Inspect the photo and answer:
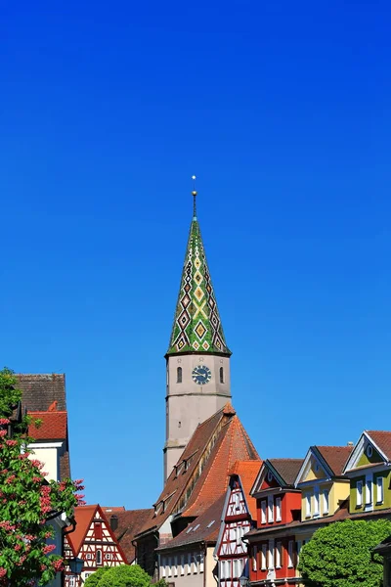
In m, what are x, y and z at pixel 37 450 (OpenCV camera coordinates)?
(-4.91, 4.88, 38.56)

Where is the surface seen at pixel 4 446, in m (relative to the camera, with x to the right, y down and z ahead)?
(-4.13, 3.30, 26.78)

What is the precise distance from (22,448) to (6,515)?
677 cm

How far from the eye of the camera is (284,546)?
53.9 meters

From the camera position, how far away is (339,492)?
49438 mm

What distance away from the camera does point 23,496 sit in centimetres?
2612

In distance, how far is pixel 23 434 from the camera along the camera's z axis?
31.0 m

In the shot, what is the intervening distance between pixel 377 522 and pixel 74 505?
1661 cm

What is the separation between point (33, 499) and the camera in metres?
26.0

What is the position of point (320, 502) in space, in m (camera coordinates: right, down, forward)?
(5.10, 8.54, 50.78)

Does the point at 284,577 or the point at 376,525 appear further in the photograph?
the point at 284,577

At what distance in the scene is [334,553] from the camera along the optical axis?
135 ft

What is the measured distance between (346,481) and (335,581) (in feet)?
29.1

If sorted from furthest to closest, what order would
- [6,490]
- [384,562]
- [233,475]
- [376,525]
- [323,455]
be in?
1. [233,475]
2. [323,455]
3. [376,525]
4. [384,562]
5. [6,490]

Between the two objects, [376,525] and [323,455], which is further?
[323,455]

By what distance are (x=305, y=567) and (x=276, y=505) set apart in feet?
44.2

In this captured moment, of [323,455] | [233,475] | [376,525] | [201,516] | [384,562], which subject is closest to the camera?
[384,562]

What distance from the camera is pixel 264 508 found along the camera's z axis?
57.2 m

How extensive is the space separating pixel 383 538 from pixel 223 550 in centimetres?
2427

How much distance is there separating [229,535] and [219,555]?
5.63 feet

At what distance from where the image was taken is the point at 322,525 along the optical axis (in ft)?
162

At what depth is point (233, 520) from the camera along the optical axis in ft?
207

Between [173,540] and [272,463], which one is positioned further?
[173,540]
